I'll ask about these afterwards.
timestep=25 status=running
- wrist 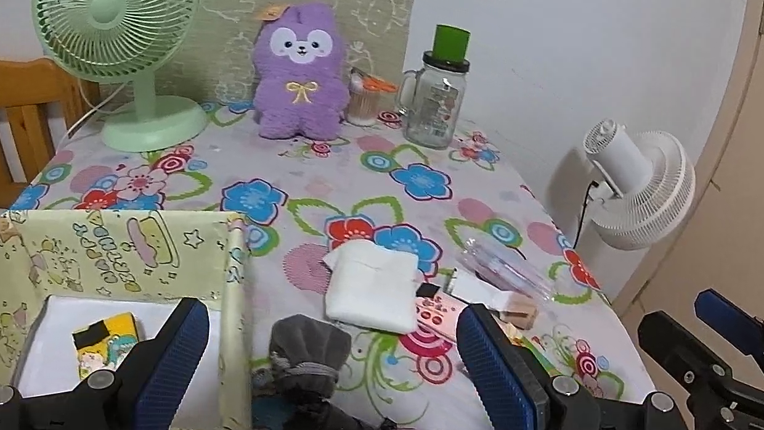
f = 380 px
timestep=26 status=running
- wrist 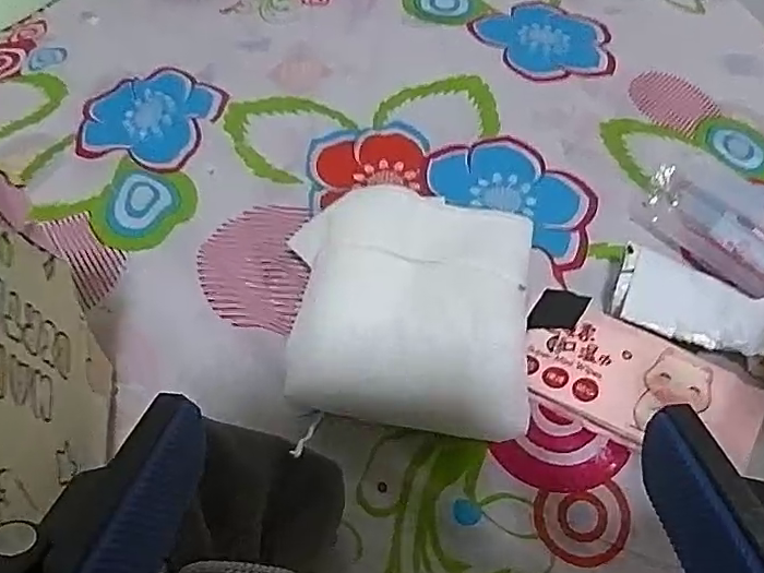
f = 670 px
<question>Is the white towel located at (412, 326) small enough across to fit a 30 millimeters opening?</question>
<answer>No.</answer>
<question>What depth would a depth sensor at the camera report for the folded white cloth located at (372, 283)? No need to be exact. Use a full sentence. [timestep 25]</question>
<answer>Along the camera's viewing axis, the folded white cloth located at (372, 283) is 303 millimeters out.</answer>
